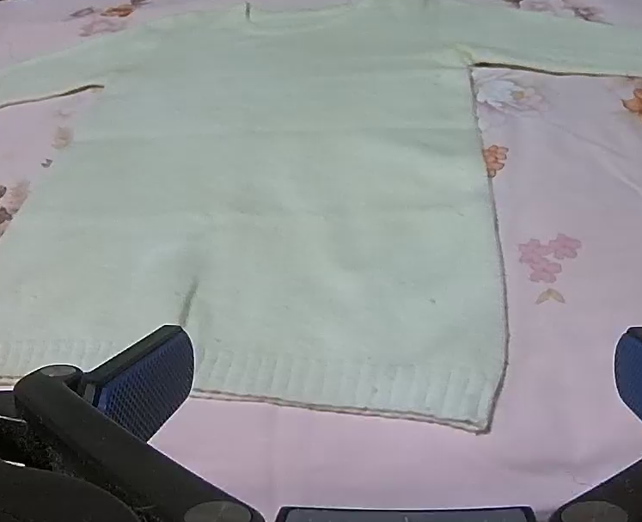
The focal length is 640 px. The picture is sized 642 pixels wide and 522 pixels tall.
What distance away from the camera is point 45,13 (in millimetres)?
832

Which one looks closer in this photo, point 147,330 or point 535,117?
point 147,330

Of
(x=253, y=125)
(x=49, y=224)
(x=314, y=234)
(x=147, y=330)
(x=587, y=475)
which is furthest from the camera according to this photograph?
(x=253, y=125)

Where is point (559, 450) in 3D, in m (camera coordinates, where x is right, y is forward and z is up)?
(0.108, 0.277, -0.091)

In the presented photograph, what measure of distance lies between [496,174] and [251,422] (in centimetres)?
24.1

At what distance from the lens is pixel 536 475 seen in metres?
0.270

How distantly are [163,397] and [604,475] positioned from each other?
8.82 inches

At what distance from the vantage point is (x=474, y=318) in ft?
1.126

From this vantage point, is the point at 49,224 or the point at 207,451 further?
the point at 49,224

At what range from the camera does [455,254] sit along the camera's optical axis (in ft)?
1.250

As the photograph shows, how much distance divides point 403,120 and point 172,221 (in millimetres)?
198

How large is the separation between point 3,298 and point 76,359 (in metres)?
0.092

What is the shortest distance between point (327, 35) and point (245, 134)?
19.5cm

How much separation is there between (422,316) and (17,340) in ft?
0.816

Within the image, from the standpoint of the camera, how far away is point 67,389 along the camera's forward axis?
0.090 m

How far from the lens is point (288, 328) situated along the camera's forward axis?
0.357 m

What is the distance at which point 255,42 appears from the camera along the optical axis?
0.649m

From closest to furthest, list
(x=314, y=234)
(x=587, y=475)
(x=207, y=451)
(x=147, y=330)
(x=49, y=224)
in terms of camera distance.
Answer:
(x=587, y=475) < (x=207, y=451) < (x=147, y=330) < (x=314, y=234) < (x=49, y=224)

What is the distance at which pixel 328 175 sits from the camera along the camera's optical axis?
457 mm

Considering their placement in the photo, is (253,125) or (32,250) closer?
(32,250)

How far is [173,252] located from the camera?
0.415m

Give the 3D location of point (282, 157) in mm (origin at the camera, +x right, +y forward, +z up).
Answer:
(-30, 480, 77)

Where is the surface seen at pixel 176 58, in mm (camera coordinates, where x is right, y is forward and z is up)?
(-157, 645, 208)
